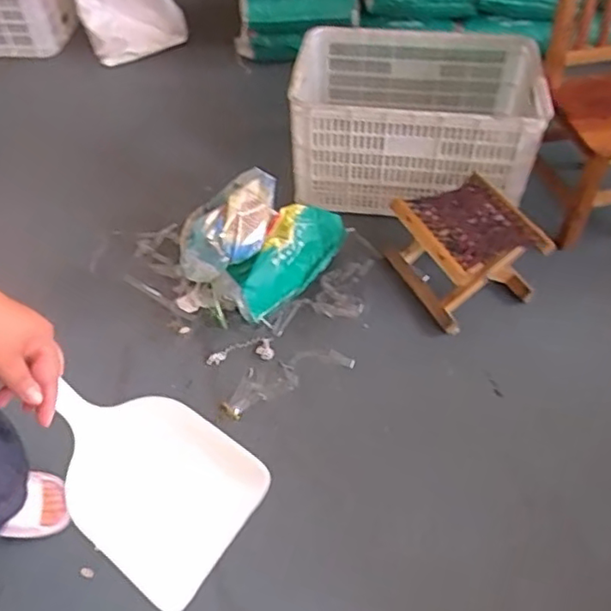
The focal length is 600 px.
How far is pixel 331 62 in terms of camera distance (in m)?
1.83

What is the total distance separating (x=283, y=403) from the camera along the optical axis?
1.28m

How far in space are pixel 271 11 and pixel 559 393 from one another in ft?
5.60

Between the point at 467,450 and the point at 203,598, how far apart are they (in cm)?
57.0

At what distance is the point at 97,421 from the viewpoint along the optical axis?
530 mm

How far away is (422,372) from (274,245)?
1.429 ft

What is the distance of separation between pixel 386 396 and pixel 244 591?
0.49 m

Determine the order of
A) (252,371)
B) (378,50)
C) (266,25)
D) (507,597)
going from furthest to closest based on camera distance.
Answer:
(266,25)
(378,50)
(252,371)
(507,597)

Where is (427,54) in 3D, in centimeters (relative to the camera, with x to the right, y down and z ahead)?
(36.2, -74.2, 178.7)

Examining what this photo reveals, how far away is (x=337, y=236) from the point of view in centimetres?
145.7

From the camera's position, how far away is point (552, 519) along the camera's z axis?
3.614 feet

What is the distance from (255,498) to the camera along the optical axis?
651mm

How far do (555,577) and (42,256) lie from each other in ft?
4.63

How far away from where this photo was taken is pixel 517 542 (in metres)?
1.07

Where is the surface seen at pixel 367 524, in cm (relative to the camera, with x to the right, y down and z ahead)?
(10.7, 37.8, 104.4)

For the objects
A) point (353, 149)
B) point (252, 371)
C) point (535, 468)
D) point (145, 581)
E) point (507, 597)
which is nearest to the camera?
point (145, 581)

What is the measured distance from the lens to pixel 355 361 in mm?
1342

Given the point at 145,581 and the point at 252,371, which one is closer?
the point at 145,581

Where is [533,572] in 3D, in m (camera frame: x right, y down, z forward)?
(0.391, 0.459, 1.037)

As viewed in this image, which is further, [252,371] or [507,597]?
[252,371]

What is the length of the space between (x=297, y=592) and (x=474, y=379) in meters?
0.59

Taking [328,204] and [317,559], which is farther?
[328,204]

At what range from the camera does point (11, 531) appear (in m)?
1.06
